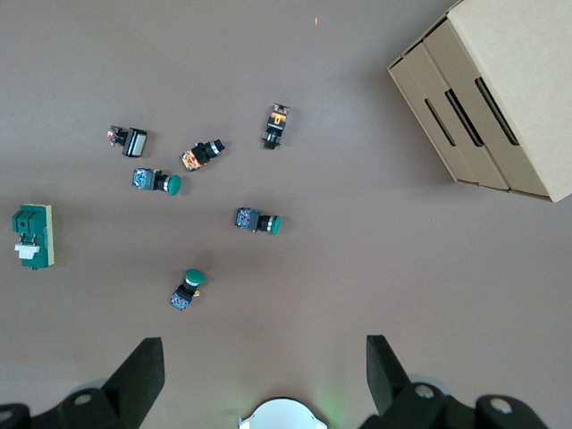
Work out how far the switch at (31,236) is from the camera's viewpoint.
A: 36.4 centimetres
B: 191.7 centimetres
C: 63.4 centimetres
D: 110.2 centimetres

C

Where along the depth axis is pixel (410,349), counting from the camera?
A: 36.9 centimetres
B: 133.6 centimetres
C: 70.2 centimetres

C

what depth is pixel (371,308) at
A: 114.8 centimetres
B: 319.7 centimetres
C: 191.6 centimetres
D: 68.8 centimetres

D

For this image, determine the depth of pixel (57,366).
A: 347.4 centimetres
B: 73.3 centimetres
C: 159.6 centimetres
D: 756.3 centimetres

B

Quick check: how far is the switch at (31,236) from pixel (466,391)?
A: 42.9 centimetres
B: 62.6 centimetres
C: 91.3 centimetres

C

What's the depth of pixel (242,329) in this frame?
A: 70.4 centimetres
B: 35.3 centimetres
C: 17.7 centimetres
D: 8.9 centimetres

A

